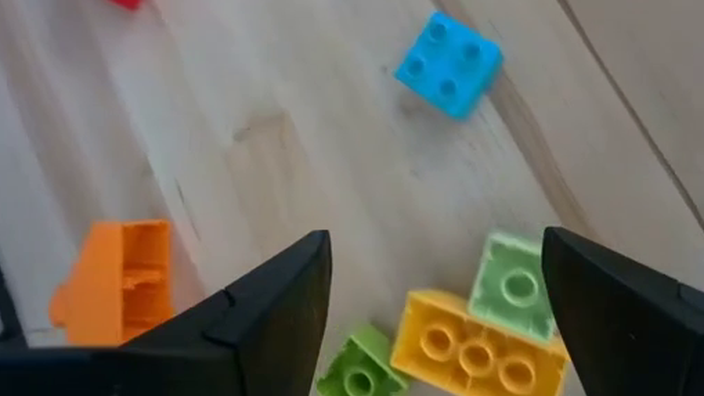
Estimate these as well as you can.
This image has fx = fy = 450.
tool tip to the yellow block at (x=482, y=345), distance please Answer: About 8 centimetres
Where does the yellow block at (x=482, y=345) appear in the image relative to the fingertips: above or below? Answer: Below
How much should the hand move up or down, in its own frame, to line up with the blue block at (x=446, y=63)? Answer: 4 centimetres up
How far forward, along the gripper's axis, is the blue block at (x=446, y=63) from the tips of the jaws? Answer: About 9 centimetres
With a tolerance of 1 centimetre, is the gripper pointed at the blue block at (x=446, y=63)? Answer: No
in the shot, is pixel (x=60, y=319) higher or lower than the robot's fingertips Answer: Lower
